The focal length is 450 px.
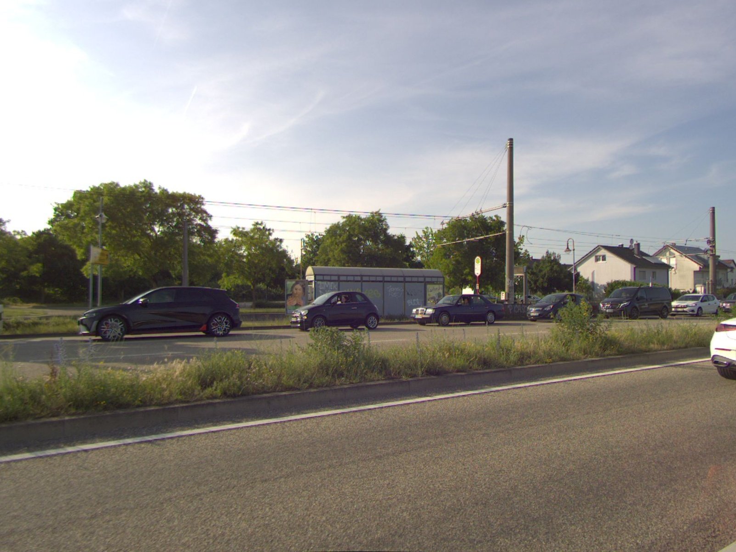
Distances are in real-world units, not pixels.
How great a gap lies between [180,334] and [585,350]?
37.0 feet

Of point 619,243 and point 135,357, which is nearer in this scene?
point 135,357

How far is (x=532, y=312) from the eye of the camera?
77.1ft

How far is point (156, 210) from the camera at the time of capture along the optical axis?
107 feet

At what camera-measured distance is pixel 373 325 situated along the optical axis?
18099 mm

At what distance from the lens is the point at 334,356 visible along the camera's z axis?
647 centimetres

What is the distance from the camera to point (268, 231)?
136 feet

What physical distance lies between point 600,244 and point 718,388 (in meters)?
77.4

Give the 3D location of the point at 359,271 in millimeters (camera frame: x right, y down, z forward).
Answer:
(-477, -240, 25707)

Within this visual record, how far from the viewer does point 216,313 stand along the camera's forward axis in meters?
14.4

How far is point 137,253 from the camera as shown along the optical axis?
32980 millimetres

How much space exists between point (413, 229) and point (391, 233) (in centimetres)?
2823

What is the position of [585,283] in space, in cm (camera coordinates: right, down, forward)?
(3715, 128, 7770)

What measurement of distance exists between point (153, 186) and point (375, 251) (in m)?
18.3

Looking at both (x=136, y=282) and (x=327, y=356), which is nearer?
(x=327, y=356)

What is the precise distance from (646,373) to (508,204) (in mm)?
23433

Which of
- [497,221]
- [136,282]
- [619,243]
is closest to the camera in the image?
[497,221]

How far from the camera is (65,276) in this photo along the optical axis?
5336cm

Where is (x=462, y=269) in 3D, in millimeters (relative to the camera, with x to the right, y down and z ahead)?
(9648, -624, 46219)

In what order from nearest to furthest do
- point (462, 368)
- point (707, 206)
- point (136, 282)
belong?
point (462, 368)
point (707, 206)
point (136, 282)

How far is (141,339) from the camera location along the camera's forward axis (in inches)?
486

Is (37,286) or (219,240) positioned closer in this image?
(219,240)

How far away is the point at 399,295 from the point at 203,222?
19.9 metres
